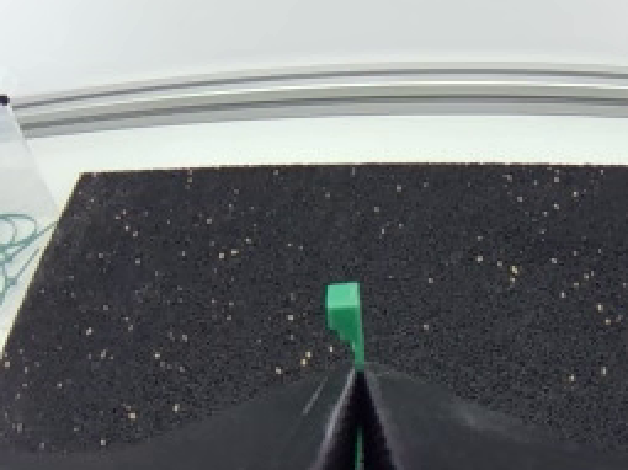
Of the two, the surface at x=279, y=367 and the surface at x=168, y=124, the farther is the surface at x=168, y=124.
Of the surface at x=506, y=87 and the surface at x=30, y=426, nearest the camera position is the surface at x=30, y=426.
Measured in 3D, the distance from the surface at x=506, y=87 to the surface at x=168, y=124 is 364 millimeters.
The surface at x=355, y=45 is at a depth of 552 millimeters.
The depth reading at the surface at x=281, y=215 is 480 millimeters.
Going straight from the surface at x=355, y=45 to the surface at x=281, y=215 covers 204 millimeters.
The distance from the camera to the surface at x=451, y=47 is 534 millimeters.
